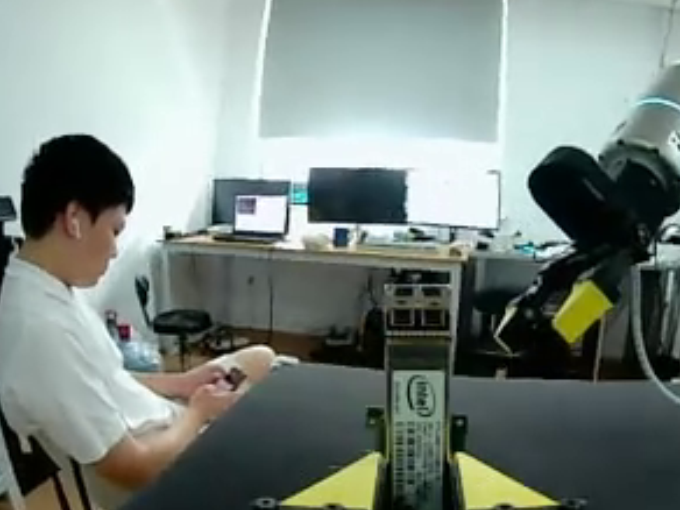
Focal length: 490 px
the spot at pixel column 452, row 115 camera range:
294.5 cm
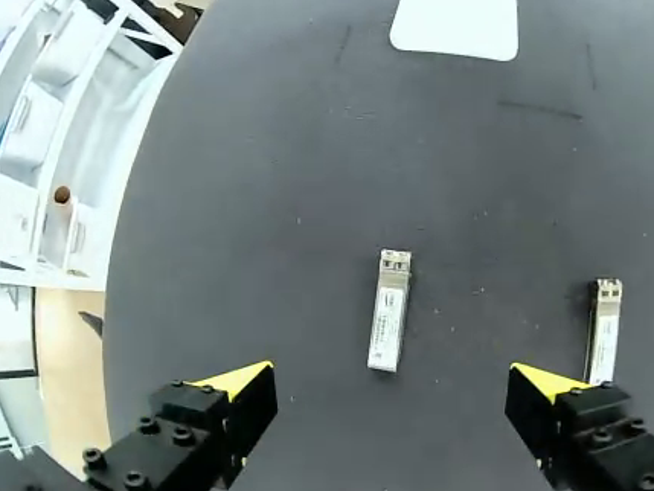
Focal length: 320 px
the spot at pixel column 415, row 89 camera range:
16.4 cm
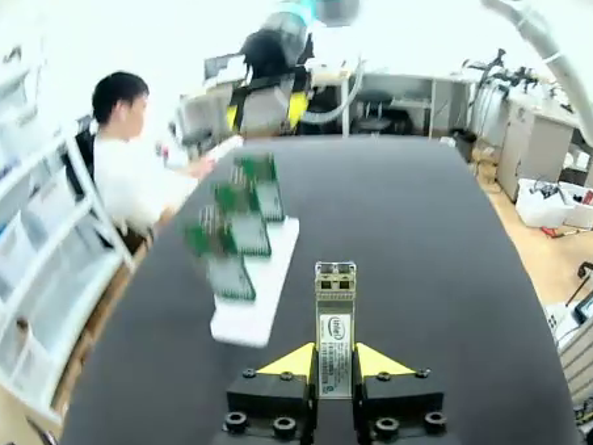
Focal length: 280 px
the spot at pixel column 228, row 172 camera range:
70.9 cm
